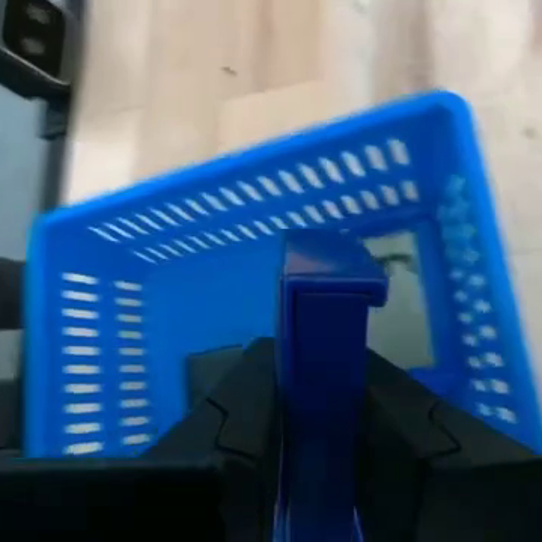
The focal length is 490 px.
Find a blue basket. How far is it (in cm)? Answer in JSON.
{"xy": [107, 307], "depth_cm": 20.4}
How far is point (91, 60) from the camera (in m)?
0.270
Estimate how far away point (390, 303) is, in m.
0.177
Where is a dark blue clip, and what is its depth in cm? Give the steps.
Position in the image: (330, 325)
Edge pixels: (278, 385), (363, 390)
Span in the image = √((363 - 278)² + (390 - 385)²) = 85 px
Actual span ≈ 1.3 cm
Depth = focal length × actual span / span in the image = 490 × 1.3 / 85 = 7.5 cm
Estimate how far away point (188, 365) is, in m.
0.205
